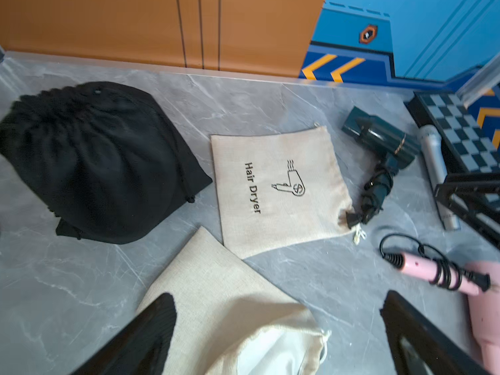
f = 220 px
If the arm slides the dark hair dryer at (383, 140) to the right in the image, does that move it toward or away from the pink hair dryer at (493, 302)?

toward

Which way, right or left, would the pink hair dryer at (493, 302) travel in the picture if someone kicked it straight at the dark hair dryer at (383, 140)?

left

